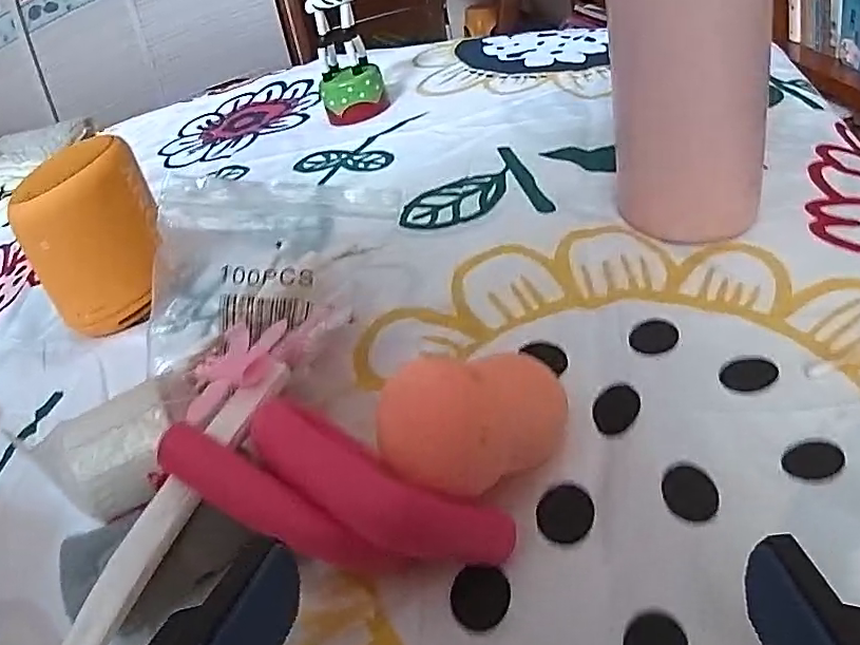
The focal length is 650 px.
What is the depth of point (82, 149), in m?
0.24
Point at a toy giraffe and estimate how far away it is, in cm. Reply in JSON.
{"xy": [355, 94], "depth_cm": 40.6}
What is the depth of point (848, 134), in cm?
33.0
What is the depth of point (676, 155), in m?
0.24
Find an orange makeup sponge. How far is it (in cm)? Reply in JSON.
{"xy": [455, 428], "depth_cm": 15.5}
